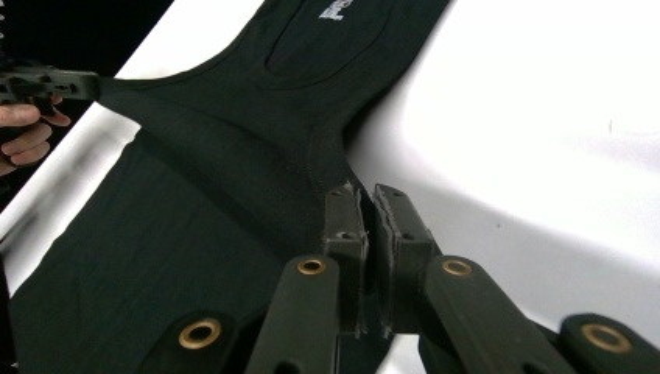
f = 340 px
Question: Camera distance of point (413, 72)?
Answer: Roughly 20.7 cm

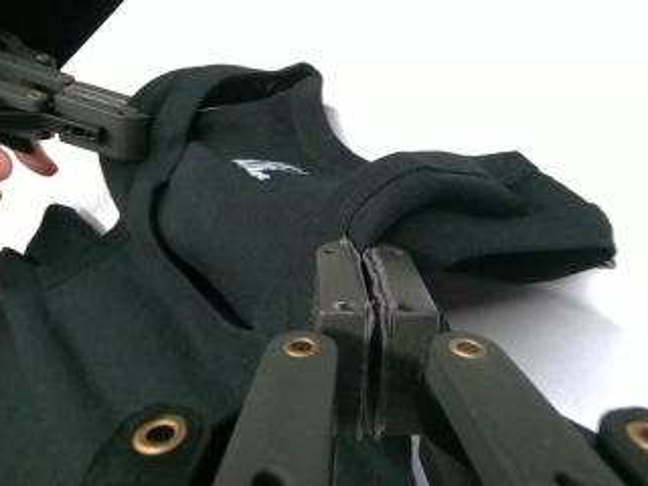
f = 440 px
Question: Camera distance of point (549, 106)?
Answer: Roughly 18.6 cm

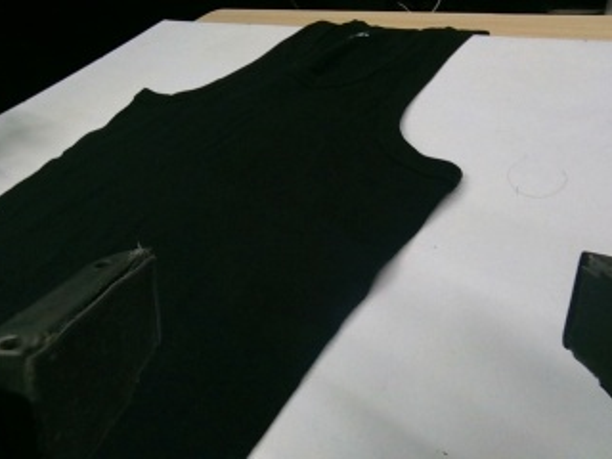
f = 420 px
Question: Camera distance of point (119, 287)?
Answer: Roughly 7.5 cm

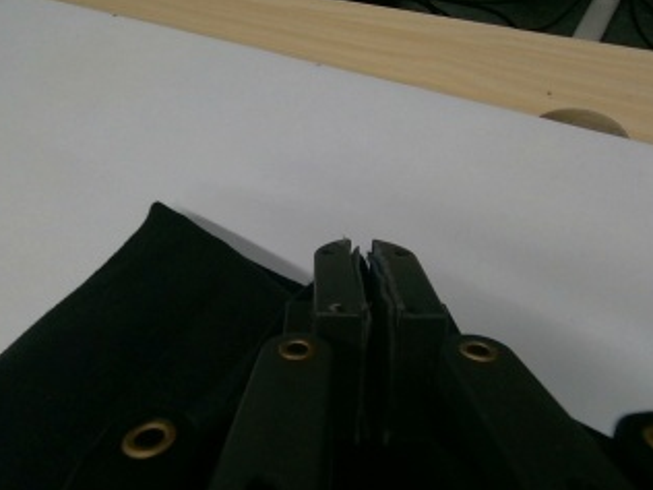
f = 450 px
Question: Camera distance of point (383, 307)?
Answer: Roughly 8.5 cm

